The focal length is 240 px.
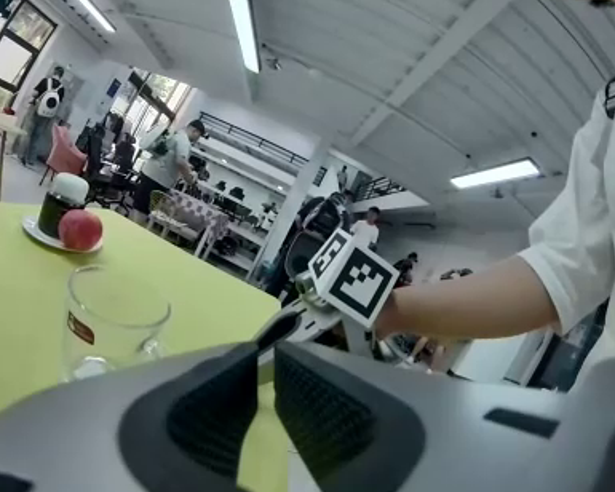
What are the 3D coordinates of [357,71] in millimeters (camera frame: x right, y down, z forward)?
(618, -1920, 2327)

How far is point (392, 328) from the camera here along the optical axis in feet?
0.900

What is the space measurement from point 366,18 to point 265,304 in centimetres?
237.7

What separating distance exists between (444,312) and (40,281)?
19.11 inches

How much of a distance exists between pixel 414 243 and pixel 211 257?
13.930 feet

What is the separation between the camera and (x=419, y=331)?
0.277 metres

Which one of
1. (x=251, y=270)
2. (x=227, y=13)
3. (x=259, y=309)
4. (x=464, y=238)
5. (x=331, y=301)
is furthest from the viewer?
(x=464, y=238)

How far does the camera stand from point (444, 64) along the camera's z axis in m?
1.706

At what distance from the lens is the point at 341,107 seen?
3.207 metres

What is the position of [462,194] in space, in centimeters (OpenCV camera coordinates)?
(257.8, -80.3, 372.3)

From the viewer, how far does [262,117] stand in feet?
12.872

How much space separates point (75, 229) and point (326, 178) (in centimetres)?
431.9

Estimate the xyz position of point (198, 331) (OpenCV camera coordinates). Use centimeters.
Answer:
(-15.9, 13.3, 33.3)

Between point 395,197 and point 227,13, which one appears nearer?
point 227,13

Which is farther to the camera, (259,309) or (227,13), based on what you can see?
(227,13)

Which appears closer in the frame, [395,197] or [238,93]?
[238,93]

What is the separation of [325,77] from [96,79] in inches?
185.11

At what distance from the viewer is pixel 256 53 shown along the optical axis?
6.794 feet

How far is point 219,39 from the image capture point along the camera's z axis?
7.809 ft

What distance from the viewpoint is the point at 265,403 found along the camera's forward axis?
0.277m

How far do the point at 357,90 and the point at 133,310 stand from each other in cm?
303.0

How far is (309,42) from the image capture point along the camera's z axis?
6.900 ft

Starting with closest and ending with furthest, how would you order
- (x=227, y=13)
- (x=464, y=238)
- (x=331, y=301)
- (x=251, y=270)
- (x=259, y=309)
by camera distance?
(x=331, y=301), (x=259, y=309), (x=227, y=13), (x=251, y=270), (x=464, y=238)
